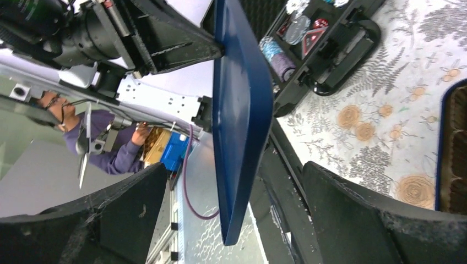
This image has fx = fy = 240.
range to the red die at (320, 23) from gripper tips ... 15.4 in
range to the poker case at (347, 42) from gripper tips ... 14.3 in
